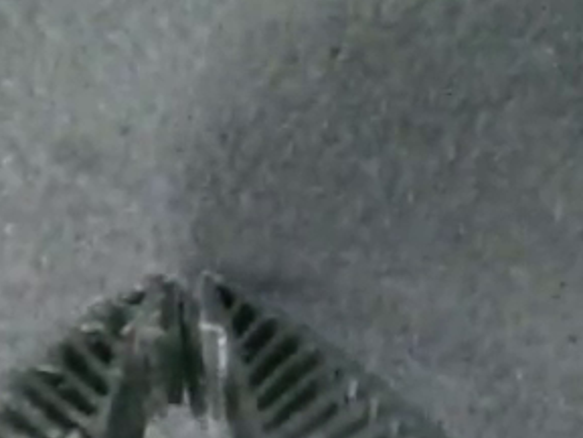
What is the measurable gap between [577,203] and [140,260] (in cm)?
6.1

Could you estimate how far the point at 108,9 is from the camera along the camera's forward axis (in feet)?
0.391

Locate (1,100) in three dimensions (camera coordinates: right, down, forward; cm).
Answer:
(-3.9, -1.6, 12.3)

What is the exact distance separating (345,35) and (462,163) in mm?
24

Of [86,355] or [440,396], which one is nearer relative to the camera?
[86,355]

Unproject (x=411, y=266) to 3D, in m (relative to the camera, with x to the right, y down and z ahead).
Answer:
(0.017, 0.007, 0.131)

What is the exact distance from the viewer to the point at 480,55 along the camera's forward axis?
0.399 ft

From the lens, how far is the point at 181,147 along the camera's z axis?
0.410 feet

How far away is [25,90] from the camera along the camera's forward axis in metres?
0.122

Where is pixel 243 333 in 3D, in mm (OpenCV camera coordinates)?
(-6, 14, 115)

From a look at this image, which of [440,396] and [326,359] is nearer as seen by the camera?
[326,359]

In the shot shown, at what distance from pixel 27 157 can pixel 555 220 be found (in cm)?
7.3

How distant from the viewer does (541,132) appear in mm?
125

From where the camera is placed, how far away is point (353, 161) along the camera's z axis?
0.126m

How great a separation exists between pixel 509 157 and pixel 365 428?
0.046 meters

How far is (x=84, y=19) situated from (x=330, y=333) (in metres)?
0.056

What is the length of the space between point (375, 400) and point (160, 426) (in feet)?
0.137

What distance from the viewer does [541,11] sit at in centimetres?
12.0

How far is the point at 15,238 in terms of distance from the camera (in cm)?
12.9

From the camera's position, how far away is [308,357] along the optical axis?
111 millimetres

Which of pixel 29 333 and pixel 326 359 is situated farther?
pixel 29 333
